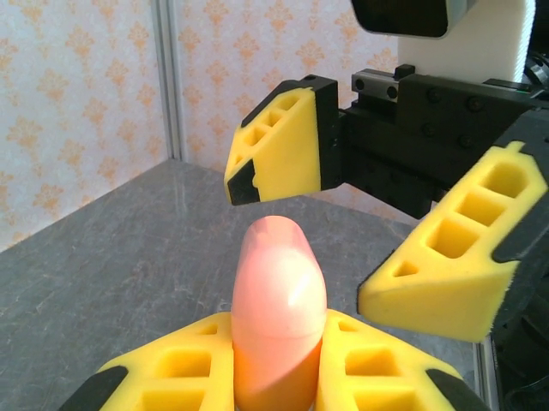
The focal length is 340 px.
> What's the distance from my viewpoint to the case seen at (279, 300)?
0.066m
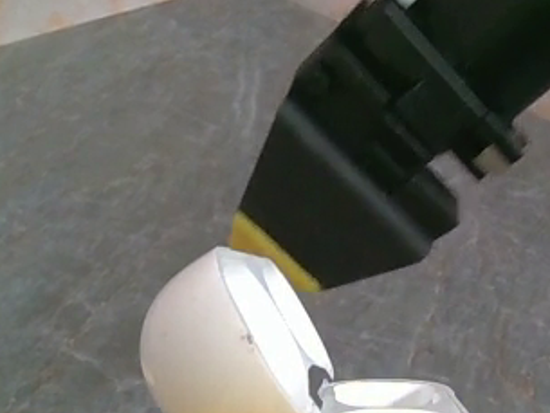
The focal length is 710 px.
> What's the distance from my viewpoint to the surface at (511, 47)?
0.200m
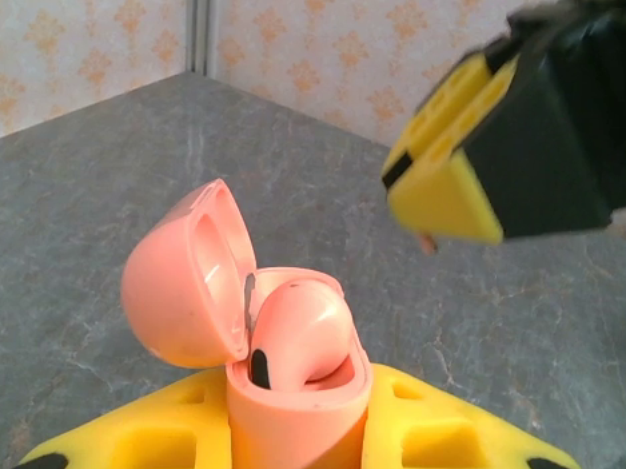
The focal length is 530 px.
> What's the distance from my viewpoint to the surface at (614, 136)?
0.169m
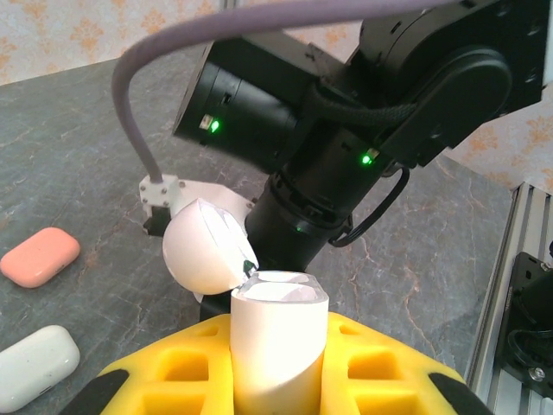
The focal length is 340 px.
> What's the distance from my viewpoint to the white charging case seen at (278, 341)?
0.064m
